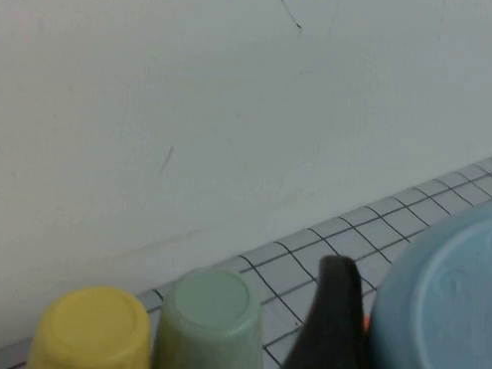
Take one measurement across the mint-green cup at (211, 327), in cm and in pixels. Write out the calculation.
Actual size ≈ 6.2 cm
Endpoints: (158, 327), (260, 327)
Size in the image = 260 - 158 = 102 px
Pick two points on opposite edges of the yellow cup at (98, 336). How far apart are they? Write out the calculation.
Actual size ≈ 6.3 cm
Endpoints: (35, 336), (148, 336)
Size in the image = 148 - 35 = 113 px
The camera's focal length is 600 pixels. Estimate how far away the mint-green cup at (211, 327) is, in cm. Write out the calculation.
Distance = focal length × actual size / size in the image = 600 × 6.2 / 102 = 36.5 cm
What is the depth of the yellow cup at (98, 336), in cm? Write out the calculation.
Distance = focal length × actual size / size in the image = 600 × 6.3 / 113 = 33.5 cm
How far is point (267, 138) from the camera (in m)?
0.58
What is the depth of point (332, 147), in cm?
65.5
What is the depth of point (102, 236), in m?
0.51
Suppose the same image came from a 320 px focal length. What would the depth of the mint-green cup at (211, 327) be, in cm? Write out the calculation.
Distance = focal length × actual size / size in the image = 320 × 6.2 / 102 = 19.5 cm
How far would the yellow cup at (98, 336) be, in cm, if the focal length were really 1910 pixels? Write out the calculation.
Distance = focal length × actual size / size in the image = 1910 × 6.3 / 113 = 106.5 cm
